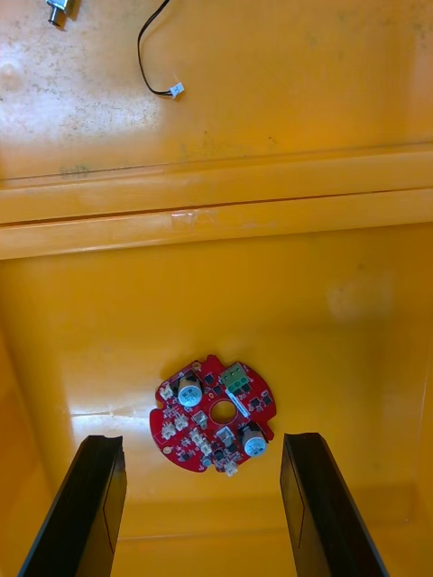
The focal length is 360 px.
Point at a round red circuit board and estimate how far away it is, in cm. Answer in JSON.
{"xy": [214, 425], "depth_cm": 25.6}
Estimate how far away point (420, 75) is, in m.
0.20
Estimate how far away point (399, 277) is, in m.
0.23
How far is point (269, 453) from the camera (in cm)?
27.8
